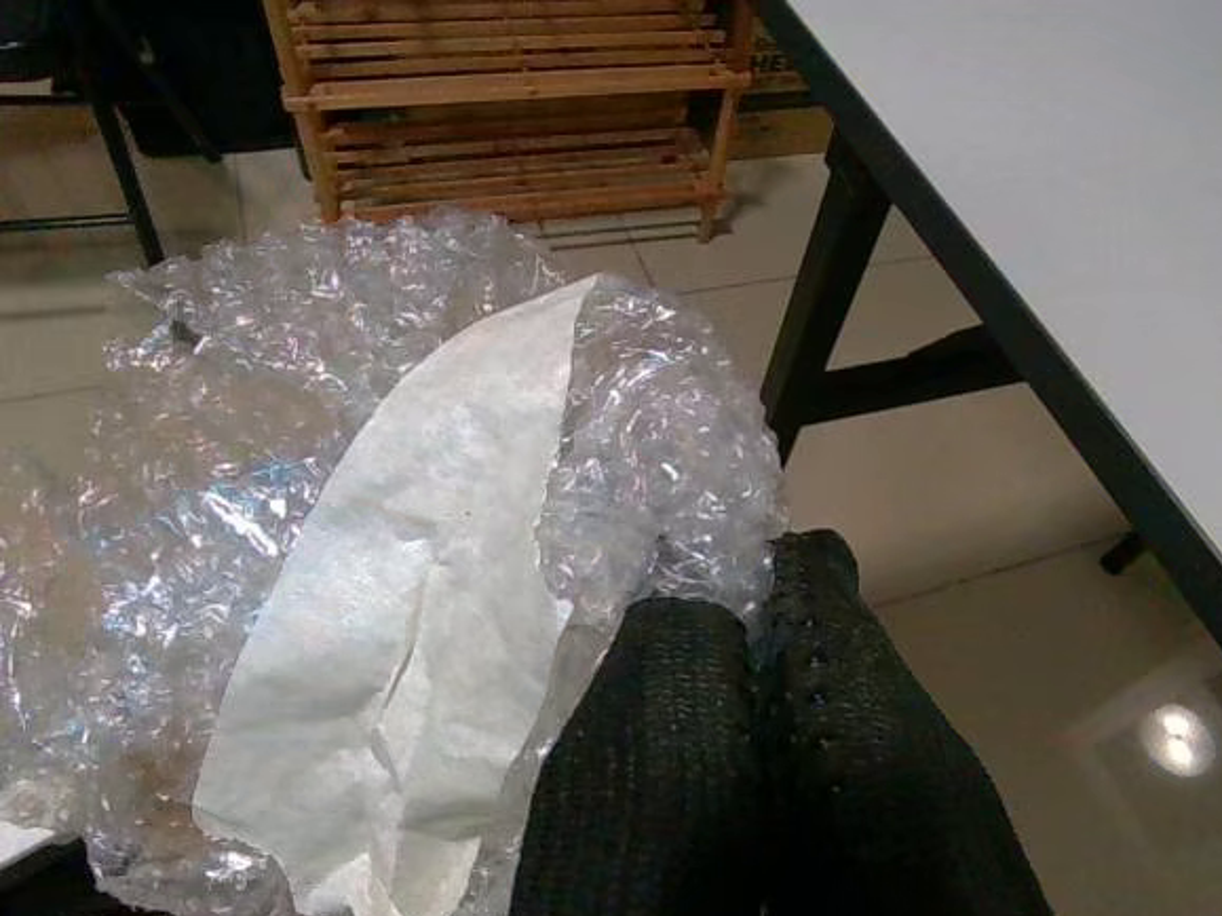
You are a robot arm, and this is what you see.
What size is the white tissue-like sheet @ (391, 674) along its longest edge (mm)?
About 86 millimetres.
